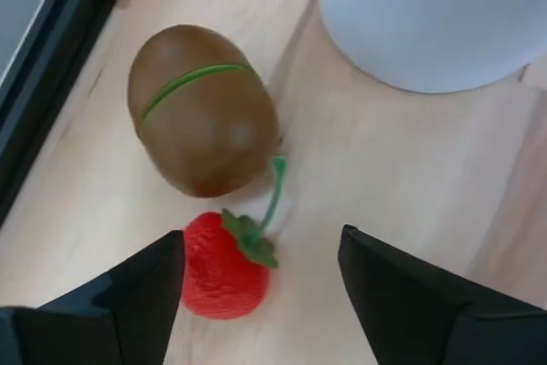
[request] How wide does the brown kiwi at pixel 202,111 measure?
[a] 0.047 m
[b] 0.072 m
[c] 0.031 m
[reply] [a]
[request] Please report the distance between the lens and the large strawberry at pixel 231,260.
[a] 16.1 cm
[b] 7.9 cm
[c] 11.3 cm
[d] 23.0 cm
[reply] [c]
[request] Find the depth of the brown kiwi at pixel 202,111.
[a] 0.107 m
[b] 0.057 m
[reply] [a]
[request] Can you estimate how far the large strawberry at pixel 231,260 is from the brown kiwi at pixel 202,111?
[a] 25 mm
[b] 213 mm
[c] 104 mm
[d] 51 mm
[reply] [d]
